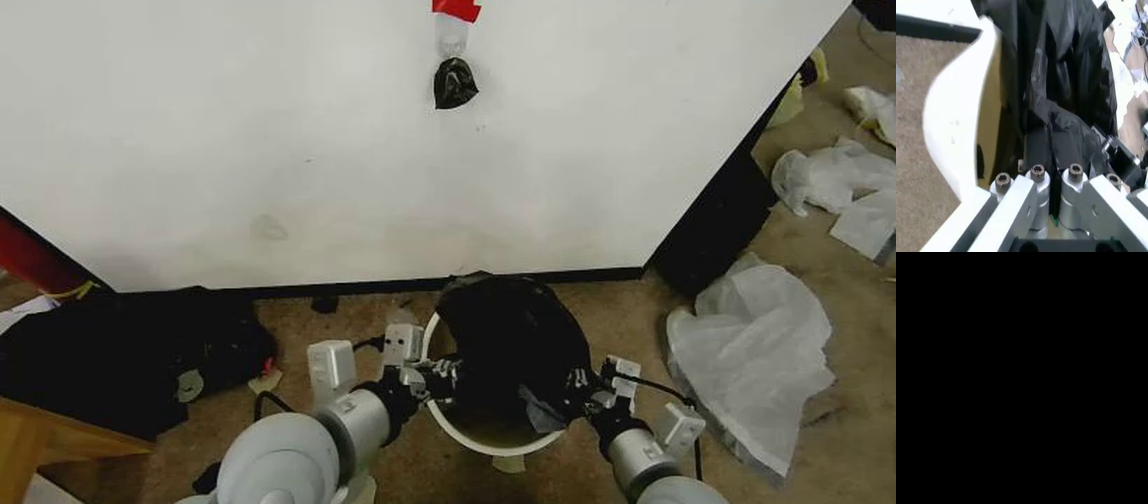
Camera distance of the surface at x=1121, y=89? 73.6 centimetres
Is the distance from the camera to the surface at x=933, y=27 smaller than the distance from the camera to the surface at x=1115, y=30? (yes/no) Yes
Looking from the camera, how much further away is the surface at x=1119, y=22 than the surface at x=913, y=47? 72.5 centimetres
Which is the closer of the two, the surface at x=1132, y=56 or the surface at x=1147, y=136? The surface at x=1147, y=136
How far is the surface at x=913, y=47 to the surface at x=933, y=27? 6.2 centimetres
